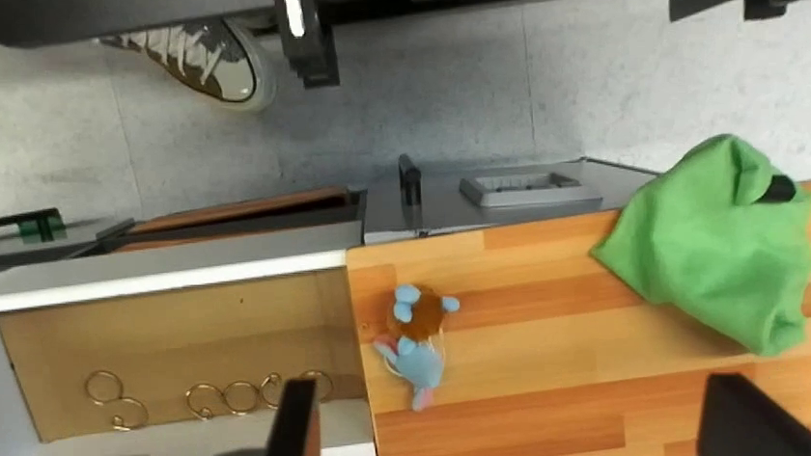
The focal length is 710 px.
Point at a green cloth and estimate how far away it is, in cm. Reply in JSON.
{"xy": [720, 248], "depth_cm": 48.8}
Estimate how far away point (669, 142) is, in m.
1.092
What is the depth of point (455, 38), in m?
1.061
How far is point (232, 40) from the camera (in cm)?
88.0
